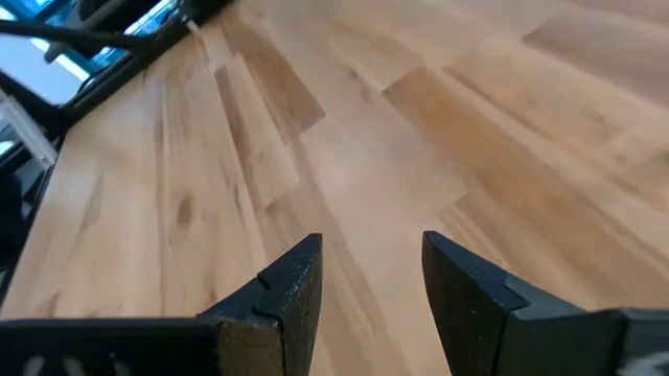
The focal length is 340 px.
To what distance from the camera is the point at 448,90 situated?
0.236m

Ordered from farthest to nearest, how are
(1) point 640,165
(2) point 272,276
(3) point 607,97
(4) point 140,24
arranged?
1. (4) point 140,24
2. (3) point 607,97
3. (1) point 640,165
4. (2) point 272,276

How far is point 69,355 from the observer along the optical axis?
3.6cm

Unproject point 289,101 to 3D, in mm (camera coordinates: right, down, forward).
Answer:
(-49, -84, 324)

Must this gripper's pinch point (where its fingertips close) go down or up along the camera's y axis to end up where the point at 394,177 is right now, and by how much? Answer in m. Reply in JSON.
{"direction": "up", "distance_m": 0.026}

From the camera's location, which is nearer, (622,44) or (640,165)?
(640,165)

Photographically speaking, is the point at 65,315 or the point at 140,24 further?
the point at 140,24

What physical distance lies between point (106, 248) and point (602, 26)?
44.3 centimetres

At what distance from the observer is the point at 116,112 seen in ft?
1.810

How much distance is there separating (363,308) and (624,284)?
0.372 ft

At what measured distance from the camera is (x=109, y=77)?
0.617 meters

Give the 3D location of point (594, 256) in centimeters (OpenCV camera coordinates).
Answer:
(10.9, 2.9, 14.4)

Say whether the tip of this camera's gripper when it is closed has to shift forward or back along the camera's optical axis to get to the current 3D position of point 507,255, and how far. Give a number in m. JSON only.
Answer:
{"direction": "forward", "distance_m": 0.051}

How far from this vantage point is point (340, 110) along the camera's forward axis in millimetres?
281

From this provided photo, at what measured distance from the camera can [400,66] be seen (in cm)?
27.5

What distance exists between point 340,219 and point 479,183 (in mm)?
86

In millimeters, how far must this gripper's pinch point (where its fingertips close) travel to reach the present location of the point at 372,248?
89

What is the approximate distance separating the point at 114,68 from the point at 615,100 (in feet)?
2.466

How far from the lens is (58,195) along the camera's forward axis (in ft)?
1.539

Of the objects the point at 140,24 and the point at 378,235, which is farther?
the point at 140,24

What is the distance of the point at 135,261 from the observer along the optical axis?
11.72 inches

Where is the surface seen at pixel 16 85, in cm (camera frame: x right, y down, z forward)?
(-54.6, -17.5, 56.5)

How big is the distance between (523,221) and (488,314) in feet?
0.381

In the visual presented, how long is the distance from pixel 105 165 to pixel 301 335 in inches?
19.36

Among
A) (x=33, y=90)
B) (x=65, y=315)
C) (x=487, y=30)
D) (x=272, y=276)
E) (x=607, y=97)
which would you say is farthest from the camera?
(x=33, y=90)

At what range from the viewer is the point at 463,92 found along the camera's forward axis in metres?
0.229

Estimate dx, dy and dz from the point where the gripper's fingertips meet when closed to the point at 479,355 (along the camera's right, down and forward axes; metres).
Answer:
(0.018, 0.016, -0.039)
